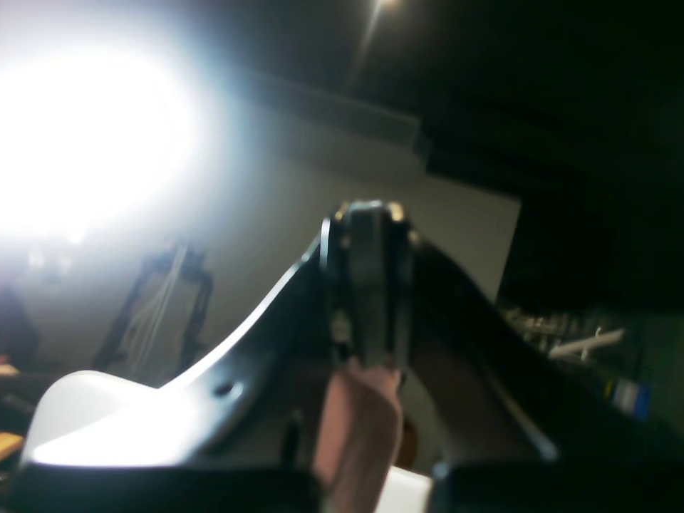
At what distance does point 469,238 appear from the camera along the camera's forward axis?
248.0cm

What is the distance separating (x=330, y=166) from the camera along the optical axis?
97.94 inches

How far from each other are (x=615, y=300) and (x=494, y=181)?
111.6 centimetres

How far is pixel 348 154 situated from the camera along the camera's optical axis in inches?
98.06

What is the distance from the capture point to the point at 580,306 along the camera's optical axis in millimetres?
2415

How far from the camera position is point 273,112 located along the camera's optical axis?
2503mm

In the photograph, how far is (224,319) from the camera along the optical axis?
245.3cm

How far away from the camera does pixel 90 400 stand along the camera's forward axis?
65.5 centimetres

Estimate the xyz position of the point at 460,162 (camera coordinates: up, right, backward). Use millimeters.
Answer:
(612, 775, -2471)

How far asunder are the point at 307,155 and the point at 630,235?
84.68 inches

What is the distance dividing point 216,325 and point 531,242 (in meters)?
2.048

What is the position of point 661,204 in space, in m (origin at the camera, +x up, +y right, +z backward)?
(0.325, 2.010, -2.251)

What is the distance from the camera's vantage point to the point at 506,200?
246.4 cm

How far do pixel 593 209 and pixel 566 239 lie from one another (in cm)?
27.0

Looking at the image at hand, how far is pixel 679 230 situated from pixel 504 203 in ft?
3.714

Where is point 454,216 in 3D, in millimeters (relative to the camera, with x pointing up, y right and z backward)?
(262, 741, -2486)

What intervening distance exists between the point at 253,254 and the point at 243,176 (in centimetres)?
48.8

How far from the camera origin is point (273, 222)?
247.3cm
